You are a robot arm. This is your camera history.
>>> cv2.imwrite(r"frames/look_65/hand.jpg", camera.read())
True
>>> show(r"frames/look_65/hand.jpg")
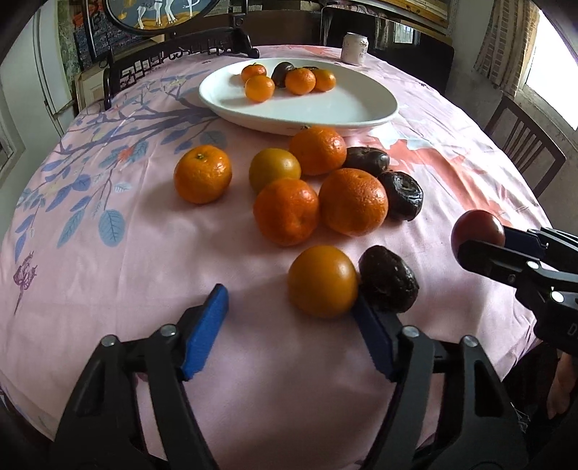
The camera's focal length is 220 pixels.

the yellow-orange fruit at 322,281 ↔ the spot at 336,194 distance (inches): 2.1
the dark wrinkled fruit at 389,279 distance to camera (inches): 3.7
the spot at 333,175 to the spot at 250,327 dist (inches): 3.9
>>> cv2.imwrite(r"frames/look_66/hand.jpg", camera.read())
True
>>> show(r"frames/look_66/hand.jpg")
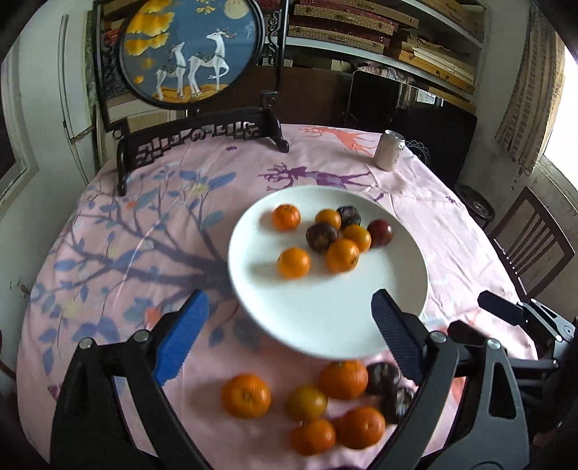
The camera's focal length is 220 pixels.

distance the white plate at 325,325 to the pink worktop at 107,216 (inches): 15.6
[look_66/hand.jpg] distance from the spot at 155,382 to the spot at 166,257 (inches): 9.8
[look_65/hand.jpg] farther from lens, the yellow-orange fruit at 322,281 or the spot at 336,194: spot at 336,194
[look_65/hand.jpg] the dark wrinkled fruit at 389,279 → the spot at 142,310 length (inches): 5.5
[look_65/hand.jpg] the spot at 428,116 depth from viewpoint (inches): 11.2
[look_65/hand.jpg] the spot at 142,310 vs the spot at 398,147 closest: spot at 142,310
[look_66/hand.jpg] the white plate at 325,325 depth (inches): 8.7
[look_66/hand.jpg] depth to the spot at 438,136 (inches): 42.4
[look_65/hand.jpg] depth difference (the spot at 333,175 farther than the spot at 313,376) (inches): 1.5
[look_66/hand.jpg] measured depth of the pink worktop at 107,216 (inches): 11.9
